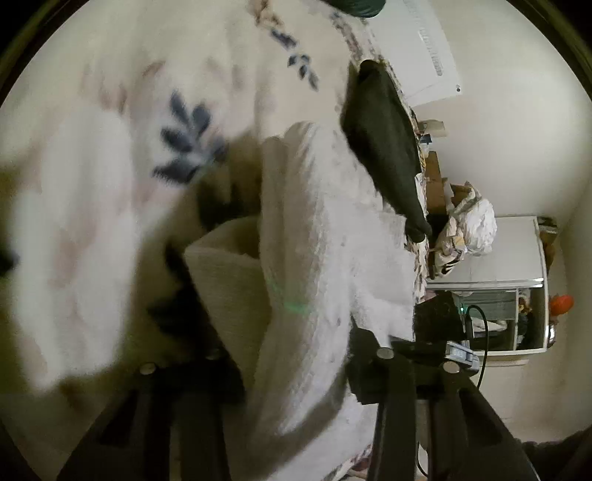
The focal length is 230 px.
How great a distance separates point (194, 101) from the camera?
3.56 inches

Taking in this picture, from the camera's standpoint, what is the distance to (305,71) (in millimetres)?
180

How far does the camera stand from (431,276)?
1.827 metres

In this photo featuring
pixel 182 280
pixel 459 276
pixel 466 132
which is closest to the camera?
pixel 182 280

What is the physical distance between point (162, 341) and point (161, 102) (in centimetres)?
10.9

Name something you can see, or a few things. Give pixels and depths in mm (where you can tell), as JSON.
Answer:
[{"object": "black garment", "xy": [385, 148], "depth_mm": 266}, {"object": "white cabinet", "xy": [500, 266]}, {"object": "white fuzzy towel-like cloth", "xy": [318, 237]}]

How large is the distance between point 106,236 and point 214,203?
5.7 centimetres

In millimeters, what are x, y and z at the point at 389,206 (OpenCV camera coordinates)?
(147, -69, 337)

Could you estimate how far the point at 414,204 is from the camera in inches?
13.77

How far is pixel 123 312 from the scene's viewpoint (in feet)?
0.224

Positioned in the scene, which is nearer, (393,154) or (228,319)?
(228,319)

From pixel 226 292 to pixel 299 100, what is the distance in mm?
173

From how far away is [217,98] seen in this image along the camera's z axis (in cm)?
10.2

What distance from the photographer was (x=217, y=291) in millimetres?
87

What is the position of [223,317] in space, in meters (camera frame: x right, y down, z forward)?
(-0.029, 0.027, 0.086)

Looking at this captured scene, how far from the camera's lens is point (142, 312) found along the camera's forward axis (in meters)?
0.076

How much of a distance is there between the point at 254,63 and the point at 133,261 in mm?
153

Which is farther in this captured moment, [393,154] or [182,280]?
[393,154]
